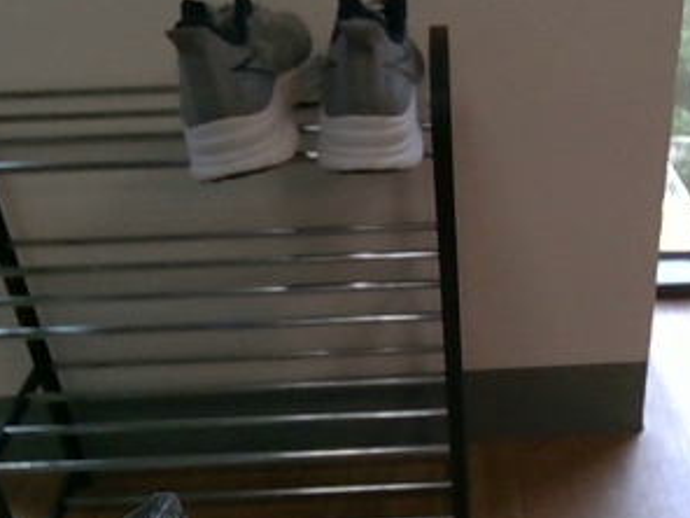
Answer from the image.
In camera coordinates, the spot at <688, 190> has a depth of 53.7in.
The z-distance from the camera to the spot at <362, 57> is 28.0in.
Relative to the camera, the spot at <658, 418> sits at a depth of 45.0in.
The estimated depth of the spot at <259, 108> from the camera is 28.9in.
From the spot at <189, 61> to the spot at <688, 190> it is 35.5in.
